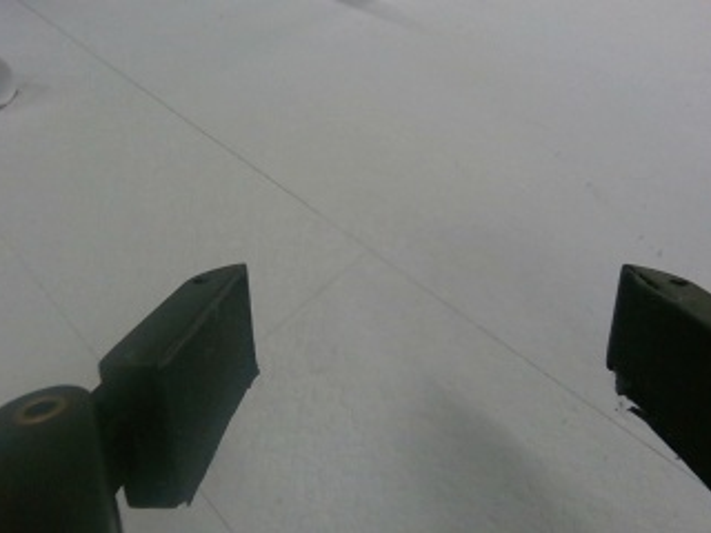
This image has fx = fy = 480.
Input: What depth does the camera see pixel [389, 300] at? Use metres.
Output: About 0.171 metres.
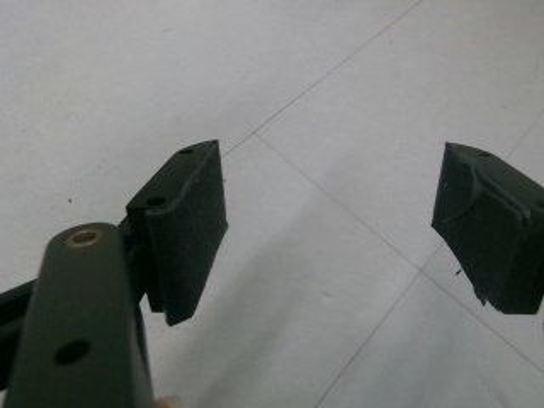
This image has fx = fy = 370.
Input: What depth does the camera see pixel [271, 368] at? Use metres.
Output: About 0.124 metres.
